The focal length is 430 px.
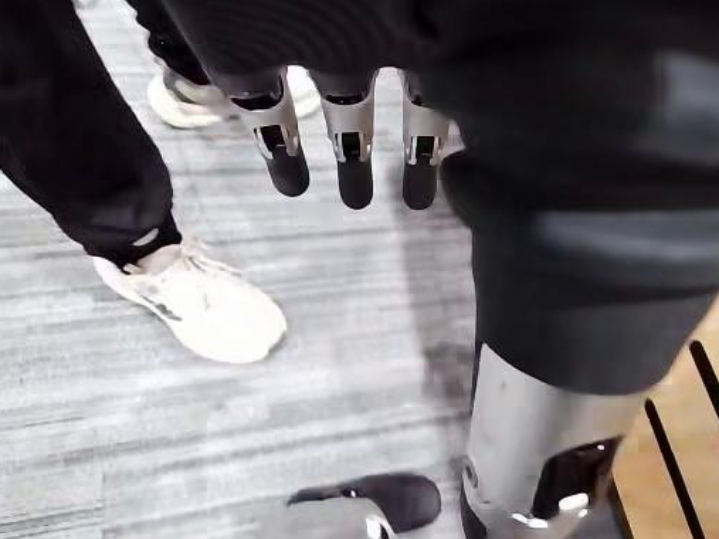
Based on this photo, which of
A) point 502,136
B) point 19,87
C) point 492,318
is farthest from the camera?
point 19,87

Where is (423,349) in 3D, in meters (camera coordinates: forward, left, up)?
(0.619, -0.095, -0.119)

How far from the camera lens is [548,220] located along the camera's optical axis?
0.209ft

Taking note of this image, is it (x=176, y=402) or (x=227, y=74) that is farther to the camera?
(x=176, y=402)

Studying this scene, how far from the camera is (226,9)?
0.07 meters

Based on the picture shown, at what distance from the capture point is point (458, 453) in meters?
0.56

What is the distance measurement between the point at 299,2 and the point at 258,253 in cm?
62.5

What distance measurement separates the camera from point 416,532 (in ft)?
1.69

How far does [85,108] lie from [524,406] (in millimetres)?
426

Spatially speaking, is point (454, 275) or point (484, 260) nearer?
point (484, 260)

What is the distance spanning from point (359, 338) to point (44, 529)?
1.412 feet

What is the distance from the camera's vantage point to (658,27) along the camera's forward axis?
46 mm

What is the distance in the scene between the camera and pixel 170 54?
697 millimetres

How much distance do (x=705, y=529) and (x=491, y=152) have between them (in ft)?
1.72

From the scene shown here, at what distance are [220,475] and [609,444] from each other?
54.9 cm

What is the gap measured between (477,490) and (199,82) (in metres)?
0.81

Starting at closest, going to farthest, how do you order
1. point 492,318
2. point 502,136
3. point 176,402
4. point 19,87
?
point 502,136
point 492,318
point 19,87
point 176,402

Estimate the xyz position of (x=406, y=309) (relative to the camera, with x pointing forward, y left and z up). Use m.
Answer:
(0.648, -0.072, -0.062)

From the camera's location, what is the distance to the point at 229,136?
0.78 meters

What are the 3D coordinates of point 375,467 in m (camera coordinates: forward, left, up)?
(0.542, -0.020, -0.259)

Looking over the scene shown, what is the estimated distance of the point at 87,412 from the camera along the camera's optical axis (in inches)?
22.22

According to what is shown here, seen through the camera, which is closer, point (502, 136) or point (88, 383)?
point (502, 136)

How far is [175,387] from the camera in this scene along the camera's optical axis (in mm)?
578
